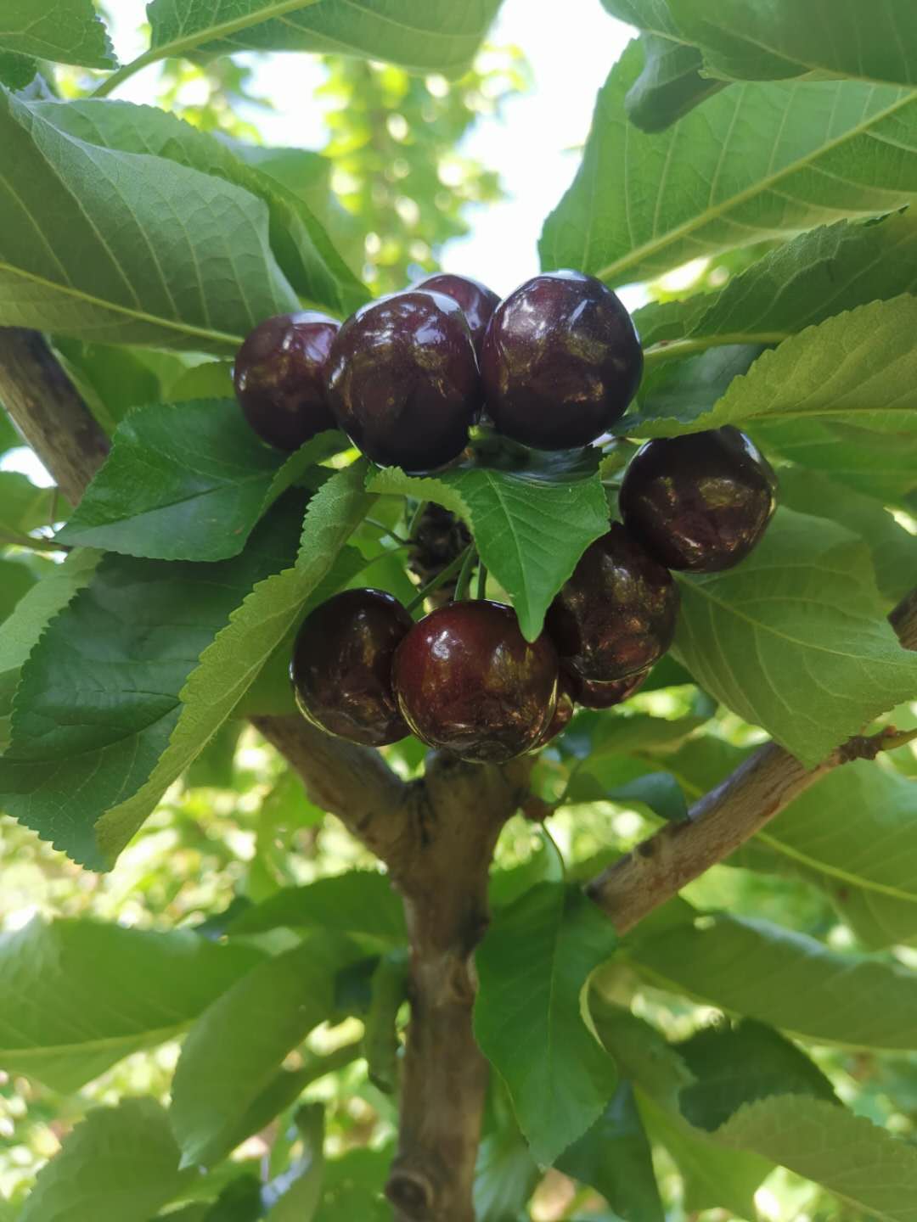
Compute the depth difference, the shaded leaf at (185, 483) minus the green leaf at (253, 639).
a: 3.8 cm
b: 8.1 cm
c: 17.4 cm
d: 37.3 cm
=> a
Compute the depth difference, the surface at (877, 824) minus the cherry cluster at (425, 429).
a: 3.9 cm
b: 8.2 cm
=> b
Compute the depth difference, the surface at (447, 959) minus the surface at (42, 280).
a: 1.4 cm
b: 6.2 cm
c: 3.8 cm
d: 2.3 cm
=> b
